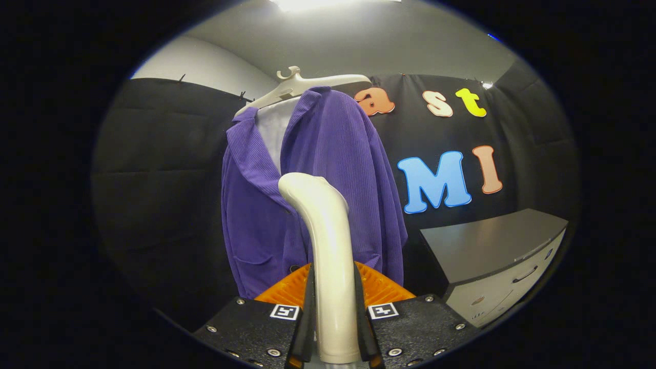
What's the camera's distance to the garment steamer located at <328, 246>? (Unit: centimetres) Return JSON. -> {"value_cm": 11.8}
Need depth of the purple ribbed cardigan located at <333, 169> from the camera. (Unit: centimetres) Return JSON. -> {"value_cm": 26.6}
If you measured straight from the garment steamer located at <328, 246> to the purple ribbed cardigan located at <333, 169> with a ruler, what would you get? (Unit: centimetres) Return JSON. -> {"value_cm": 17.1}
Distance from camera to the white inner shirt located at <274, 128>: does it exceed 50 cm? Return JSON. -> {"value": false}
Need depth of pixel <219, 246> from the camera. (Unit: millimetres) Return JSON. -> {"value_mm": 702}
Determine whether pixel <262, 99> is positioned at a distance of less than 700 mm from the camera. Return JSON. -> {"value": true}
